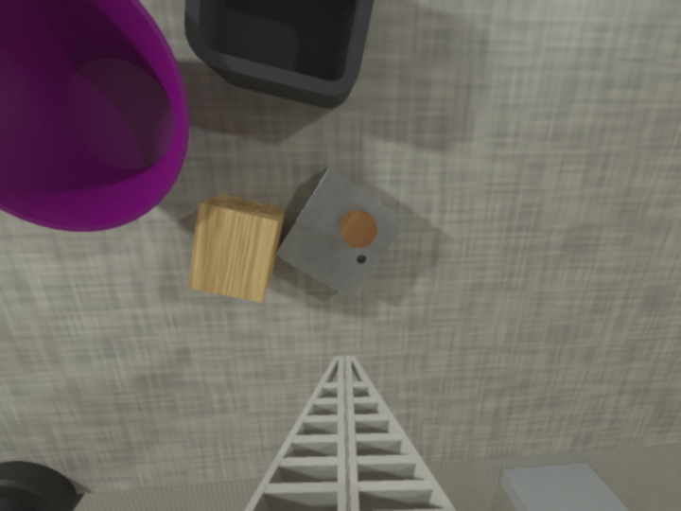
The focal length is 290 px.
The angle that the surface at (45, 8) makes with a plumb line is 27°.
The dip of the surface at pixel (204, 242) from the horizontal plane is 0°.
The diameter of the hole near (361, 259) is 0.3 inches.
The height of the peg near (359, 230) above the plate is 0.4 inches.
